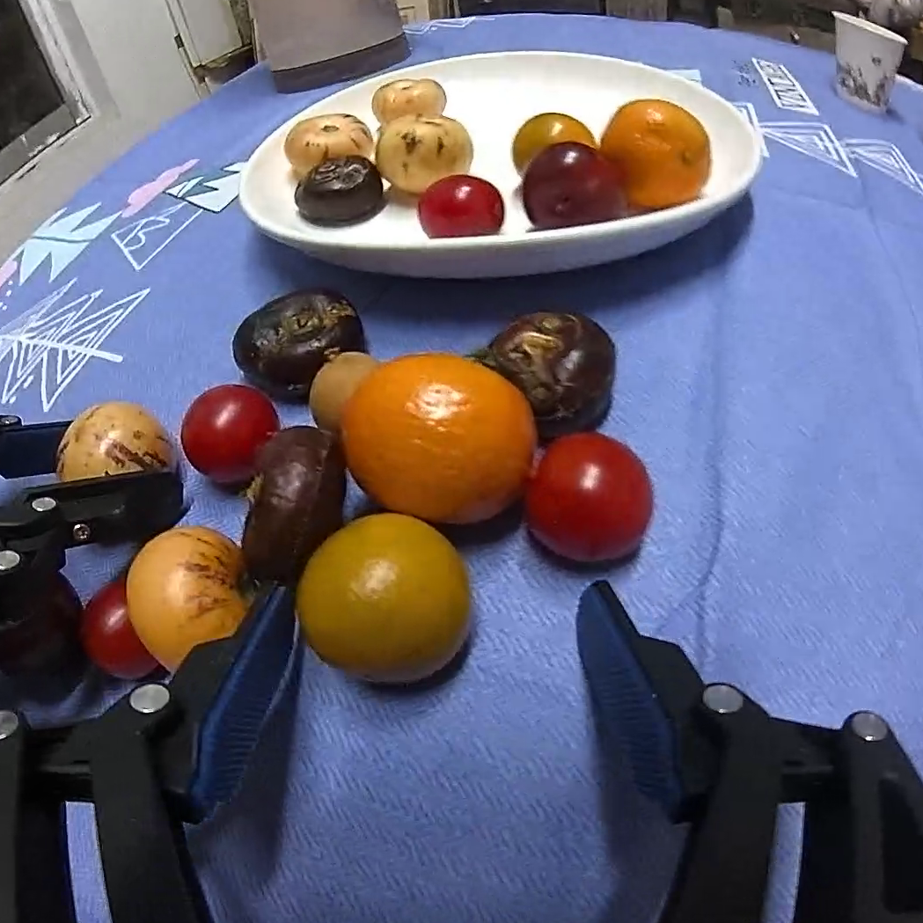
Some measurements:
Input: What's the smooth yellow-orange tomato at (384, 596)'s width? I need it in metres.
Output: 0.036 m
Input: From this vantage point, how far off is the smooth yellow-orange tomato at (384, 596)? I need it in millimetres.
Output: 101 mm
